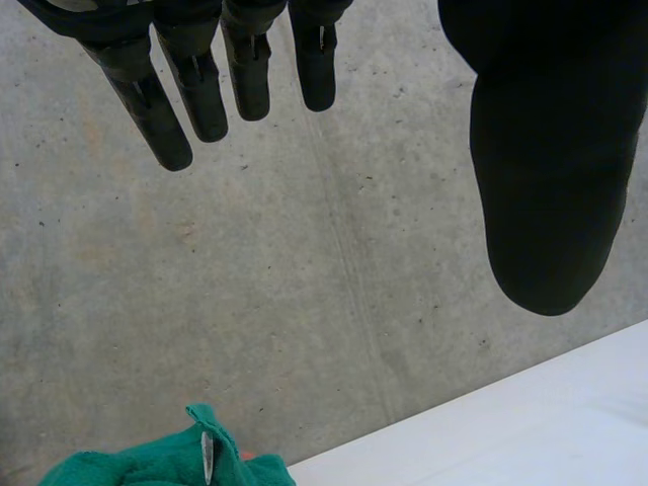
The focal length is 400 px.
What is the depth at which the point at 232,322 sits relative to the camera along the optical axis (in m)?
0.635

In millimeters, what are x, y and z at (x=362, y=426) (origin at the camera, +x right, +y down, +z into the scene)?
(64, 307, 673)

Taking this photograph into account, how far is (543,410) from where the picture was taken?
58.5 centimetres

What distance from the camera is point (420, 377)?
70.5 cm

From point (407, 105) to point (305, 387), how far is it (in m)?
0.537

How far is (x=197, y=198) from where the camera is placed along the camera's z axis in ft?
2.092

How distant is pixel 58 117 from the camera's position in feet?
1.959

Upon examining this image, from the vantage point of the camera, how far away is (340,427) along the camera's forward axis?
0.664 metres

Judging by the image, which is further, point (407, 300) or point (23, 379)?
point (407, 300)

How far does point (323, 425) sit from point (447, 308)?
0.300 m

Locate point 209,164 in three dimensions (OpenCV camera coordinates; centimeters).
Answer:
(-18.9, -13.3, 64.6)

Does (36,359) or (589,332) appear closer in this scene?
(36,359)

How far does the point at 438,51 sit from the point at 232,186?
18.96 inches

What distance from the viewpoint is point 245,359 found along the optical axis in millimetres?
635

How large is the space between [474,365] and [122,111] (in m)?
0.744

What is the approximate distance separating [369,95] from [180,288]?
470mm

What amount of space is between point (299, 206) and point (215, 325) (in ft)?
0.782

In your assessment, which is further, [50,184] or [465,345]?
[465,345]

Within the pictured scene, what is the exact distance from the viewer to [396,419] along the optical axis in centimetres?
68.8

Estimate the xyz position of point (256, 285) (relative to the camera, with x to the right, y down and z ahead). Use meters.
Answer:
(-0.112, 0.063, 0.649)

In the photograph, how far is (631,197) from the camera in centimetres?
85.2
